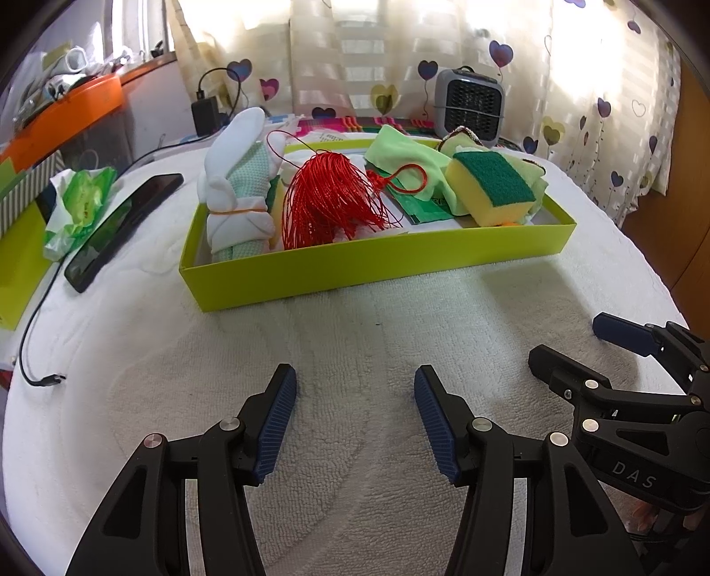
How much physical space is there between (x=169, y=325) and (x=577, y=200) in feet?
1.595

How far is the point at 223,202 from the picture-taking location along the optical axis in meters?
0.124

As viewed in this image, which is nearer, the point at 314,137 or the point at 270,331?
the point at 270,331

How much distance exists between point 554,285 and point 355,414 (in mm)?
170

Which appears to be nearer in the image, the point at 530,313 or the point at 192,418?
the point at 192,418

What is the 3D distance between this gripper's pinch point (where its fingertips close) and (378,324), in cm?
2.9

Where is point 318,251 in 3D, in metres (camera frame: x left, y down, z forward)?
(0.017, -0.023, 0.126)

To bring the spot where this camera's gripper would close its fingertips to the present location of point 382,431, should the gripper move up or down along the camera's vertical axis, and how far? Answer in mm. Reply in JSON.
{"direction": "down", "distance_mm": 21}

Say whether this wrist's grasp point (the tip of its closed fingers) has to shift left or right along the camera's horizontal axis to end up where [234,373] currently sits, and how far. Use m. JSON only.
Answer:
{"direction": "left", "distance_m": 0.058}

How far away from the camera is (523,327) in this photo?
14.2cm

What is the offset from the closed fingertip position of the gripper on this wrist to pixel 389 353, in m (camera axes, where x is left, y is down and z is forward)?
(-0.017, -0.009, 0.001)

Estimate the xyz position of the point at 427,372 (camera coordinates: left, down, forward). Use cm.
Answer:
(-3.0, 2.9, 10.7)

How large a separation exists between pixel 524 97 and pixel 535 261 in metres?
0.504

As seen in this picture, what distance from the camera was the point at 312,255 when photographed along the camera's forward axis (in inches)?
4.99

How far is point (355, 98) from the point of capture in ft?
1.368

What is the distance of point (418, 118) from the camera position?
1.507ft

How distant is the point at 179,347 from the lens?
0.415ft

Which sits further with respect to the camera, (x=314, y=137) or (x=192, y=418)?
(x=314, y=137)

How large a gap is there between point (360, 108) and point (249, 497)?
1.899 feet

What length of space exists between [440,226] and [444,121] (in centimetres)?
29.2

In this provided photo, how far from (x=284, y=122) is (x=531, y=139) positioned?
0.521m

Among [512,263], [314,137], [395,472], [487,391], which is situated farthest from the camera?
[314,137]

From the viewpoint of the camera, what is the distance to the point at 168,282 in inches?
6.13

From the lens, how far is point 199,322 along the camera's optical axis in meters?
0.138

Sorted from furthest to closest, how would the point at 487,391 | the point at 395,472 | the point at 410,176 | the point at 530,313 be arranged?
1. the point at 410,176
2. the point at 530,313
3. the point at 487,391
4. the point at 395,472

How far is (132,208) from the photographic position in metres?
0.197

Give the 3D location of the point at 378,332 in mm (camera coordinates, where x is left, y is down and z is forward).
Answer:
(-13, 16, 139)
